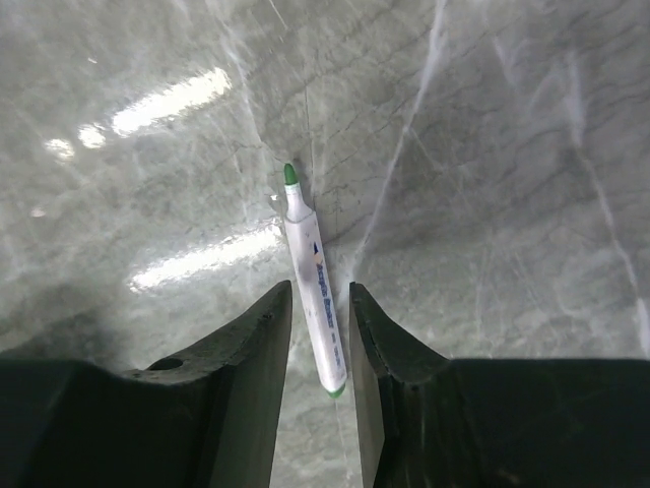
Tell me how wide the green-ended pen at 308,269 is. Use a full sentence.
The true width of the green-ended pen at 308,269 is 12 mm.
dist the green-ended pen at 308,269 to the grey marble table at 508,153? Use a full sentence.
The estimated distance from the grey marble table at 508,153 to the green-ended pen at 308,269 is 87 mm.
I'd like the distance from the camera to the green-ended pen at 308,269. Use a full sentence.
The distance from the camera to the green-ended pen at 308,269 is 160 mm.
